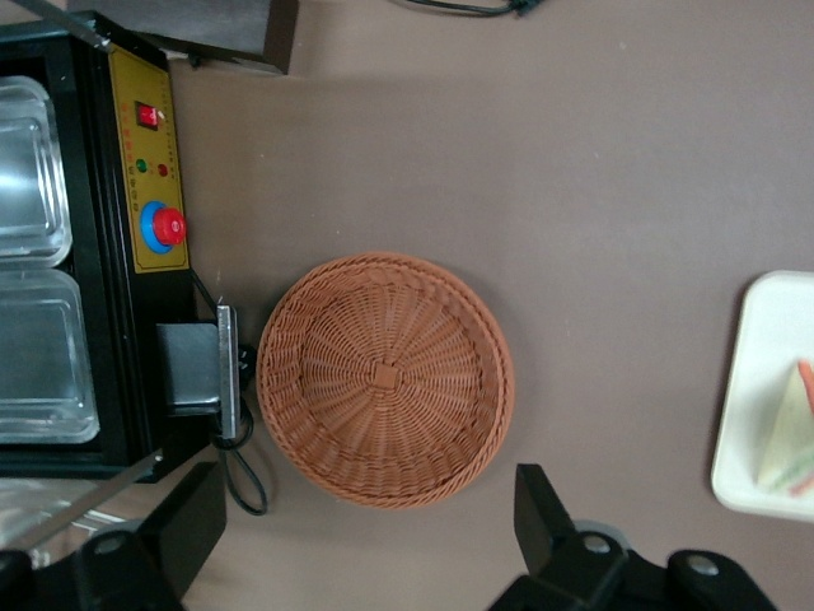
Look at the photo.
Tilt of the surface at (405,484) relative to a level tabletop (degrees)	55 degrees
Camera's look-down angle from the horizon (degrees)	78 degrees
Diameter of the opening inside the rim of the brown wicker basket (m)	0.273 meters
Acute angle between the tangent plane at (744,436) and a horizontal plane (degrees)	0 degrees
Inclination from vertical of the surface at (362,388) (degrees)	88 degrees
